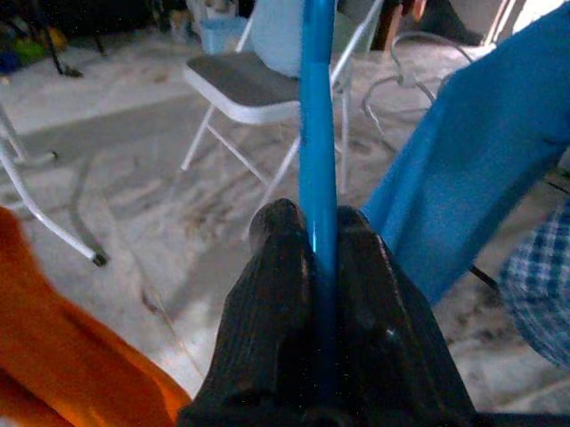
**Estimate, in the real 3D scene, the distance from pixel x=370, y=265 to pixel x=109, y=181.
[A] 598.7 centimetres
[B] 1310.0 centimetres
[C] 273.6 centimetres
[D] 125.1 centimetres**
[D]

**Quick sanity check: pixel x=109, y=181 more than 150 centimetres out from the camera?
[A] No
[B] Yes**
[A]

**How far is pixel x=158, y=308 from where the picture was taken?
[A] 52.7 centimetres
[B] 141.4 centimetres
[C] 86.3 centimetres
[D] 32.2 centimetres**
[C]

